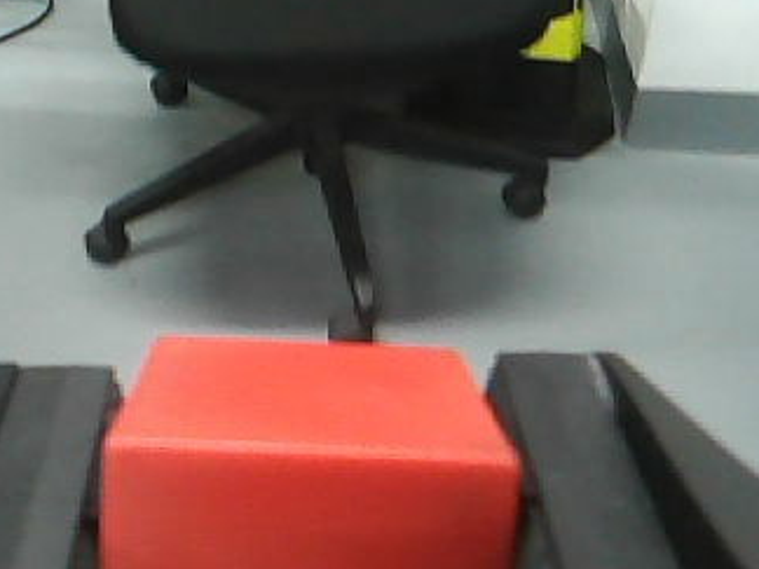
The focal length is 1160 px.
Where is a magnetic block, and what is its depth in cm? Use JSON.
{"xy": [315, 497], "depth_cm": 8.8}
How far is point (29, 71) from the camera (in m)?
1.956
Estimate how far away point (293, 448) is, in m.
0.087
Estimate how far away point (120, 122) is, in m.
1.825
